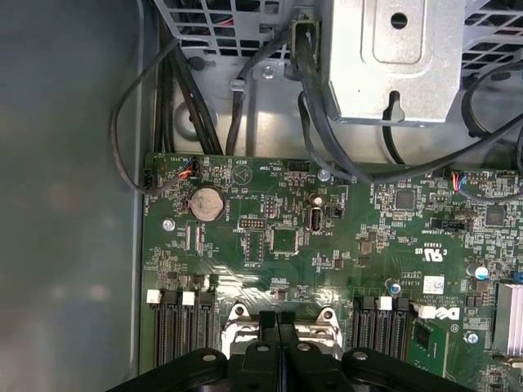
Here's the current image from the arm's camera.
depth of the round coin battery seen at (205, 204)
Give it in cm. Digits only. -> 19.5
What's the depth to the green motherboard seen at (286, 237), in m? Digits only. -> 0.203
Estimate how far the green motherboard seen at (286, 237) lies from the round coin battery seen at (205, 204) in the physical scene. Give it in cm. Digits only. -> 5.4
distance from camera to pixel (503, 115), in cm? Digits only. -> 21.4
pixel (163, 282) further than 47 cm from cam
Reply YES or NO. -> NO
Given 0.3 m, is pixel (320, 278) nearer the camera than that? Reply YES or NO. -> YES
